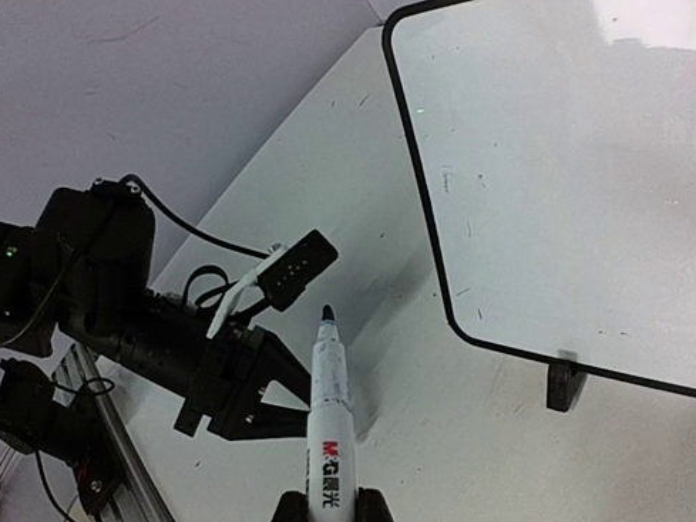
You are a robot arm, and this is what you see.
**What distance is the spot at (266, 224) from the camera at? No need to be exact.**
~592 millimeters

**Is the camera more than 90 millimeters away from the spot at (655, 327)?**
yep

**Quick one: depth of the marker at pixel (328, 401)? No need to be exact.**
~108 millimeters

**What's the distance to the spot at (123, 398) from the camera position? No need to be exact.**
~556 millimeters

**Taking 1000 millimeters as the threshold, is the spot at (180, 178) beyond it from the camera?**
nope

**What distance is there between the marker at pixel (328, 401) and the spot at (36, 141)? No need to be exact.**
~643 millimeters

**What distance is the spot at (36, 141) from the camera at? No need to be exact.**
~558 millimeters

